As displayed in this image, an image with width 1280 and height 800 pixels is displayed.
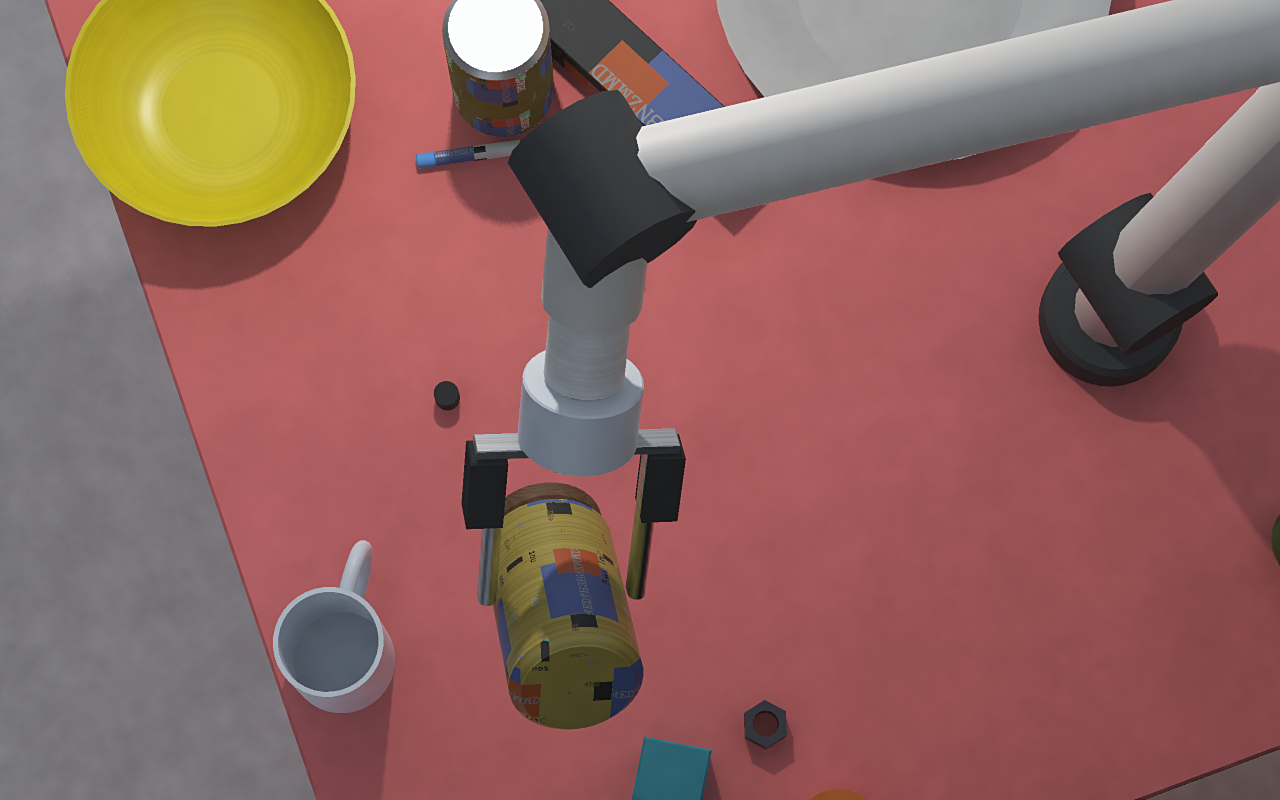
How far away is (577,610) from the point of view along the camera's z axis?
1.54m

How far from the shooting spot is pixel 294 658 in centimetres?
179.0

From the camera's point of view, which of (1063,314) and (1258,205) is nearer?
(1258,205)

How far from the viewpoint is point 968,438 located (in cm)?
182.6

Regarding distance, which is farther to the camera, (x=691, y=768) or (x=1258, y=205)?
(x=691, y=768)

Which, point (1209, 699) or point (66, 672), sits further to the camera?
point (66, 672)

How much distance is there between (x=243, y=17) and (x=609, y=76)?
24.6 cm

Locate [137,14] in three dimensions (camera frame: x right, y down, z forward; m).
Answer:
(-0.326, -0.250, 1.857)

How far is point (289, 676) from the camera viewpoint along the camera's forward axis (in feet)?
5.58

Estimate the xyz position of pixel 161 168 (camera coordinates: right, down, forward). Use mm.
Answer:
(-310, -150, 1854)

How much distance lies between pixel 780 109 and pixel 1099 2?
1.751 feet

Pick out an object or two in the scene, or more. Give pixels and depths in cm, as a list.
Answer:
- bowl (209, 103): 186.8 cm
- cap (446, 395): 181.5 cm

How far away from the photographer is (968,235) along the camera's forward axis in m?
1.85

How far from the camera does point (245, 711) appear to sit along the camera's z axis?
8.785 feet

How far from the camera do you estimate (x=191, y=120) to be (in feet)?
6.12

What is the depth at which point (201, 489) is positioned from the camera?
2723 millimetres

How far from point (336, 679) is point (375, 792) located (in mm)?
74

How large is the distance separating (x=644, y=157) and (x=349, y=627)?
508mm
